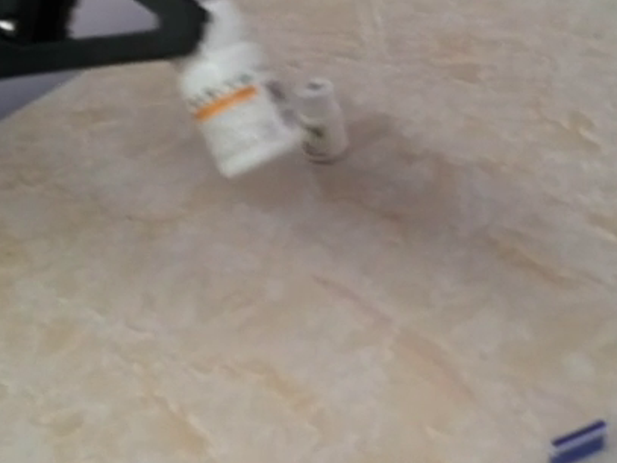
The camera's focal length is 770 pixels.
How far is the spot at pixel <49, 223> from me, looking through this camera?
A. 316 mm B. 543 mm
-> B
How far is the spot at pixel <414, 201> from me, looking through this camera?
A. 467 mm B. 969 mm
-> A
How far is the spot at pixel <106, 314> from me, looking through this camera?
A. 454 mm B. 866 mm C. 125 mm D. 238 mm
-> A
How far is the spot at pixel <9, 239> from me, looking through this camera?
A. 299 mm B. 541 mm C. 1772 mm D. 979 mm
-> B
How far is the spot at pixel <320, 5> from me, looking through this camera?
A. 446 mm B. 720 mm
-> B
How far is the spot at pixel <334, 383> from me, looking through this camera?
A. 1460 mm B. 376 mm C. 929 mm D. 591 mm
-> B
